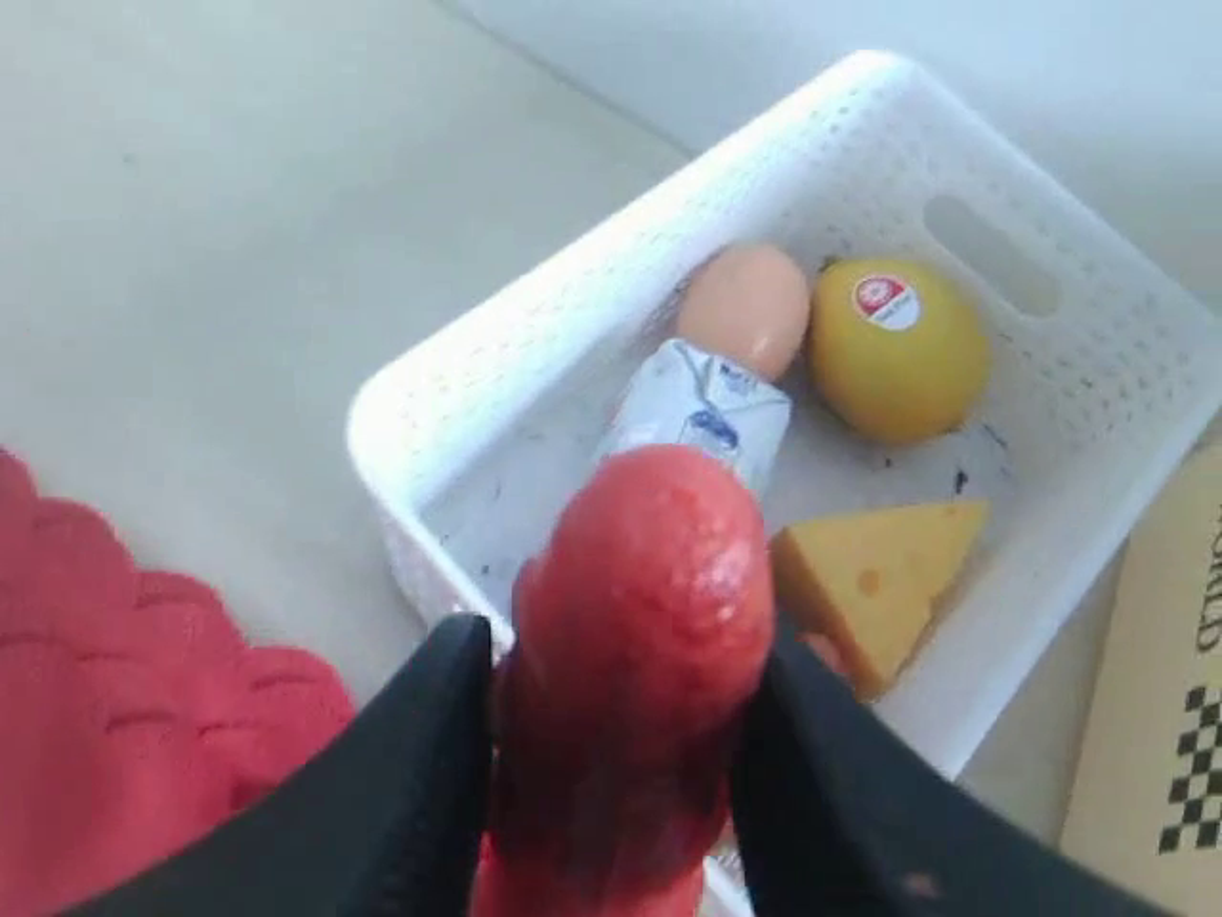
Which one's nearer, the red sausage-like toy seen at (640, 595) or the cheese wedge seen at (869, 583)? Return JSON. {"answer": "red sausage-like toy"}
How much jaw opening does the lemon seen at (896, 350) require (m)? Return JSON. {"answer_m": 0.057}
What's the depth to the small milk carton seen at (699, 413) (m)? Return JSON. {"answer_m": 0.264}
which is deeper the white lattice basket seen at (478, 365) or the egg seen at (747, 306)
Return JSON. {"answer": "egg"}
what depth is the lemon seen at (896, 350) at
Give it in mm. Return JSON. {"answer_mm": 296}
